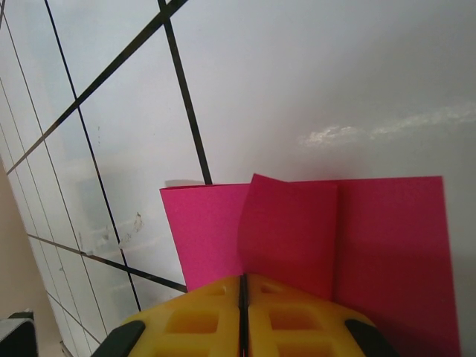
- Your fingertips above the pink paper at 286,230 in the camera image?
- no
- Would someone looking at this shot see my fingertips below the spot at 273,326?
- no
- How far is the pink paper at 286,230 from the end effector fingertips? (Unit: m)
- 0.029 metres
